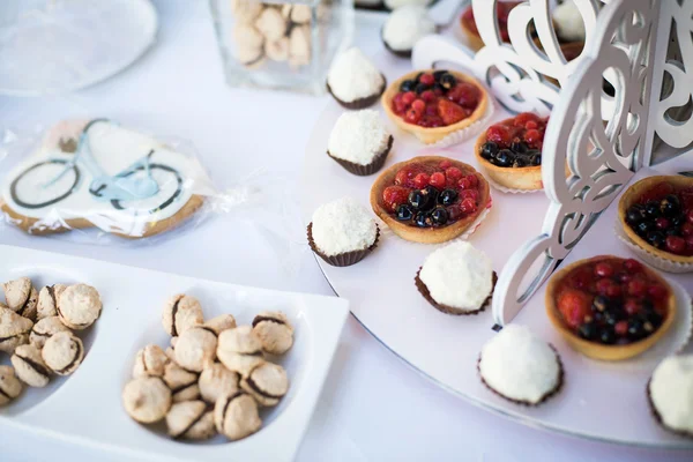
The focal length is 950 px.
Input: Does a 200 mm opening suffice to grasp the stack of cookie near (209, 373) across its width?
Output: yep
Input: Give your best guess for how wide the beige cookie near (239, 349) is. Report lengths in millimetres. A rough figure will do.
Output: I'd put it at 24 mm.
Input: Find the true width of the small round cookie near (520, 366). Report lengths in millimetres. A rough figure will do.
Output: 44 mm, roughly.
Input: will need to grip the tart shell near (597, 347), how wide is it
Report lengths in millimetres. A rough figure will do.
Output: 64 mm or so.
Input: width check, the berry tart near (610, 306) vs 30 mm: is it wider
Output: yep
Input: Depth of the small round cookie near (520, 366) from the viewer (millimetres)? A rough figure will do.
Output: Roughly 480 mm from the viewpoint.
